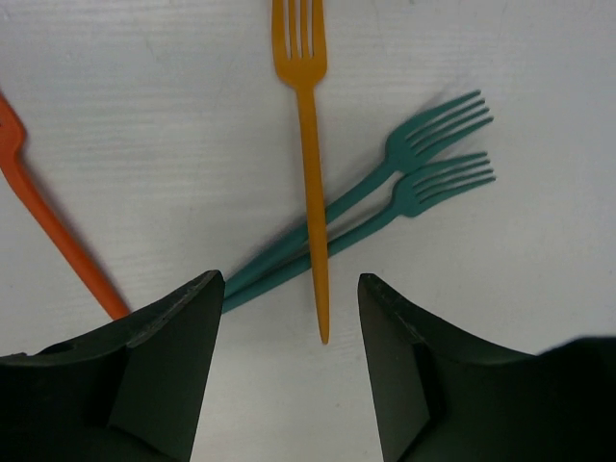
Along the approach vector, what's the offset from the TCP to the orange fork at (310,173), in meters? 0.052 m
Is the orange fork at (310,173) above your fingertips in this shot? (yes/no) yes
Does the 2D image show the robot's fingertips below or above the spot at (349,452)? above
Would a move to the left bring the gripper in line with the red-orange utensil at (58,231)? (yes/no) yes
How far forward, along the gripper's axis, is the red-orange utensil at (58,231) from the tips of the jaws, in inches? 1.0 in
